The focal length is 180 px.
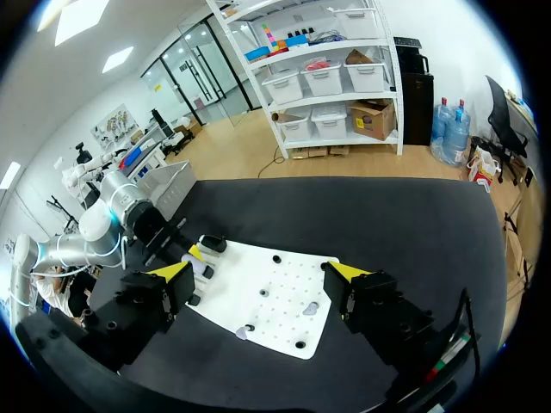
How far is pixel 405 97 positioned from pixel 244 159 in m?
1.861

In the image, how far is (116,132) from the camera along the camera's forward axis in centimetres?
285.9

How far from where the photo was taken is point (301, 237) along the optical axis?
1.006 ft

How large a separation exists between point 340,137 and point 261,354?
5.306 feet

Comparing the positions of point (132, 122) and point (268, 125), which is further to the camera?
point (132, 122)

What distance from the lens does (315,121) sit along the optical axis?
55.37 inches

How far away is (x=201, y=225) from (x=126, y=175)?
1.442m

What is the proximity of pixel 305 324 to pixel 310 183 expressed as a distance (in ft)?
0.918

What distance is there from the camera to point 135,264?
0.437 meters

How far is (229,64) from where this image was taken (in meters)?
2.743

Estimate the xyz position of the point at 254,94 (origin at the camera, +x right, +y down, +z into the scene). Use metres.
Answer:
(-0.211, -2.138, 3.208)

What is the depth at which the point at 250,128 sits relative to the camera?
276.9 cm

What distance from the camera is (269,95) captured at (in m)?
1.461

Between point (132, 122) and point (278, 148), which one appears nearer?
point (278, 148)

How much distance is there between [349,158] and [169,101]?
14.365ft

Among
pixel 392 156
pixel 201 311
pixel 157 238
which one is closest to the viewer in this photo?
pixel 201 311

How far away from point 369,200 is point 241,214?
27.0cm

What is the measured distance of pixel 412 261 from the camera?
0.193 meters

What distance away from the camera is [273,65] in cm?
149.0

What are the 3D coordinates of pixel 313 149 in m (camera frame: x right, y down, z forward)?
(0.476, -0.503, 1.688)

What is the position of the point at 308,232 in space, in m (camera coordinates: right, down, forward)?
(0.076, 0.056, 0.308)

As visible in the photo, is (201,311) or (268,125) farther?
(268,125)

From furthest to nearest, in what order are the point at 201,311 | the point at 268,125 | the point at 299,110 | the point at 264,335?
the point at 268,125, the point at 299,110, the point at 201,311, the point at 264,335
